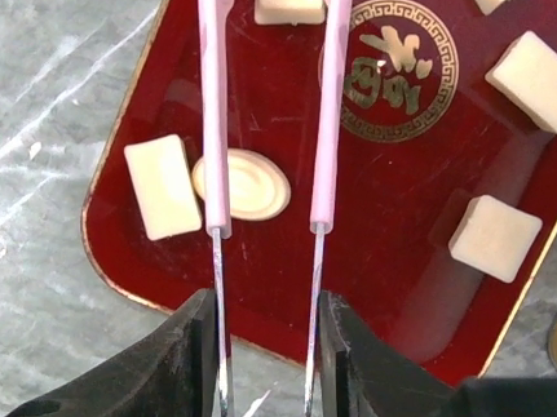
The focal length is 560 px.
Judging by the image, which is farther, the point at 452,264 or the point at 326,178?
the point at 452,264

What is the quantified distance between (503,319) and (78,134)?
18.4 cm

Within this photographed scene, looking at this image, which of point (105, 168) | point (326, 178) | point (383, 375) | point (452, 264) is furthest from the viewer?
point (452, 264)

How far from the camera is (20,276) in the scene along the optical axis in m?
0.23

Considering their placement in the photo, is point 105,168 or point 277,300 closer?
point 105,168

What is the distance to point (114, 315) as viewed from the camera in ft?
0.78

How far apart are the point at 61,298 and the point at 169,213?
0.07m

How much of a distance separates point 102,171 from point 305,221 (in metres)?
0.08

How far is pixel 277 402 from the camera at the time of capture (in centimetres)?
24.1

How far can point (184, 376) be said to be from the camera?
3.80 inches

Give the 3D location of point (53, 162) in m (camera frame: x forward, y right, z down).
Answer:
(0.229, -0.091, -0.018)

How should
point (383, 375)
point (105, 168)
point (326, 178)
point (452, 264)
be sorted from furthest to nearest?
point (452, 264), point (105, 168), point (326, 178), point (383, 375)

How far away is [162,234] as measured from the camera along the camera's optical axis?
0.21 m

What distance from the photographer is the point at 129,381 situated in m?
0.09

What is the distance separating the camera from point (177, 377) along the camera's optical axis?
0.301 feet

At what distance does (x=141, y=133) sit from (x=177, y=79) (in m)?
0.03

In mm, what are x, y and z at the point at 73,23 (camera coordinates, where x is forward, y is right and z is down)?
(223, -80, -72)

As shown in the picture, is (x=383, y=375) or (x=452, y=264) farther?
(x=452, y=264)

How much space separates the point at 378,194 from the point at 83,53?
0.424 feet

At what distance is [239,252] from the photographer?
23.1cm

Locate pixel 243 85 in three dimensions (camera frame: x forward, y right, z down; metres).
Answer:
(0.223, -0.014, -0.048)

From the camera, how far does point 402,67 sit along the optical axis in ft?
0.72
